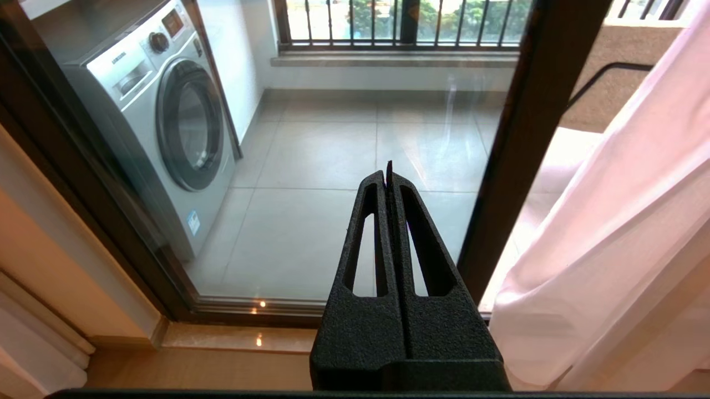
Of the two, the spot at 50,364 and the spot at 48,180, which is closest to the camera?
spot at 48,180
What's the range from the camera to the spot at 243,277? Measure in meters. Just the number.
1.169
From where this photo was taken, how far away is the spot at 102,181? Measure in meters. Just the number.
0.773
